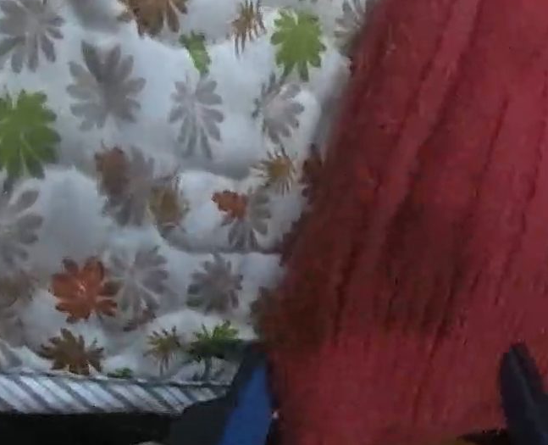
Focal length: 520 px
Operator: What is the distance between pixel (x=434, y=19) and pixel (x=54, y=29), measured point to point? (in meters) A rough figure will do.
Robot: Approximately 0.08m
Operator: Which one is more distant from the lens: pixel (x=54, y=29) or pixel (x=85, y=363)?
Robot: Pixel (x=85, y=363)
Operator: Calculate the distance from pixel (x=85, y=363) to pixel (x=484, y=65). (in meters) A rough figure will do.
Robot: Approximately 0.12m
Operator: Looking at this photo, what's the depth of pixel (x=474, y=53)? (in meters) A rough figure will do.
Robot: Approximately 0.12m
